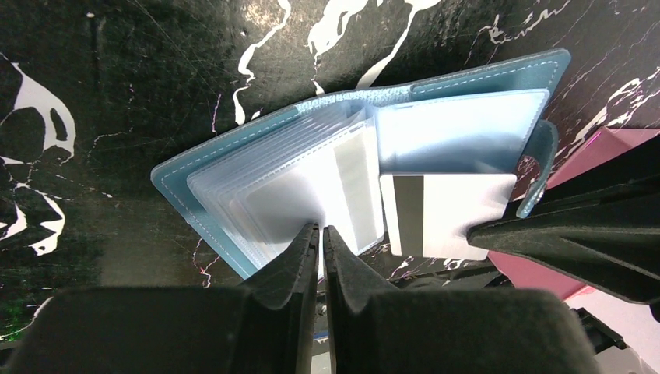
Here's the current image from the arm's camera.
Please report the distance between the lens and the credit card seen at (447, 210). (Unit: m)
0.160 m
If I'm looking through this camera, how far away is pixel (123, 258) (m)?
0.150 m
Work out how far the open card holder seen at (468, 86) is from the camera's viewpoint. (Unit: m)
0.121 m
How far into the scene is pixel (19, 311), counting from the camera (m)?
0.150 m
What's the range from the camera to pixel (387, 187) (m)?
0.155 m
So how far away from us is pixel (354, 282) in this picture (m)?
0.083 m
